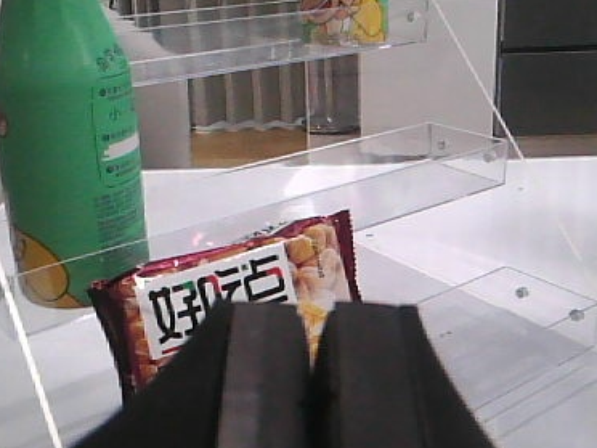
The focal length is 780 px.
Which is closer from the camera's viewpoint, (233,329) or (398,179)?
(233,329)

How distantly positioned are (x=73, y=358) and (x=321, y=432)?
490 millimetres

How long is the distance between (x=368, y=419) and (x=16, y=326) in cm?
29.1

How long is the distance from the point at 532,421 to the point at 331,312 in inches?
15.03

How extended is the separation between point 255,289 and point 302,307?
2.8 centimetres

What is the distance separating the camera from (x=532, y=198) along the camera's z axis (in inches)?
31.65

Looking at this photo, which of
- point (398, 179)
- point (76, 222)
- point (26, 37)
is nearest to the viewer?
point (26, 37)

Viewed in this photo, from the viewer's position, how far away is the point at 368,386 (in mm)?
92

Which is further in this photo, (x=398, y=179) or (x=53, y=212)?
(x=398, y=179)

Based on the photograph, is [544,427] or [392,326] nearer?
[392,326]

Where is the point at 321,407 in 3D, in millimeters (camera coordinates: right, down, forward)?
(3, 21, 92)

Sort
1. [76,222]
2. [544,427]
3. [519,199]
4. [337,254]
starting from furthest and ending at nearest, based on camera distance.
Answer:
[519,199]
[544,427]
[337,254]
[76,222]

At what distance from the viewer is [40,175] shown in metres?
0.366

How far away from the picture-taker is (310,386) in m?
0.099

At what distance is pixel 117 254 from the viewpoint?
38.1 cm

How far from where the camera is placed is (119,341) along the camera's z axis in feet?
1.169

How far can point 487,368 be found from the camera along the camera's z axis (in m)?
0.511

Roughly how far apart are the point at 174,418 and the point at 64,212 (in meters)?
0.302

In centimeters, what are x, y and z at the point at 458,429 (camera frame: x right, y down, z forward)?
(1.7, 2.2, 8.7)

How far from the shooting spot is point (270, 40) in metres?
0.504

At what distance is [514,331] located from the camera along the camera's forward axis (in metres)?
0.552

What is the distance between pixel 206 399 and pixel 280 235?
1.024 ft

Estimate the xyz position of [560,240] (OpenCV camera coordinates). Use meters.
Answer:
(0.234, 0.014, 0.700)
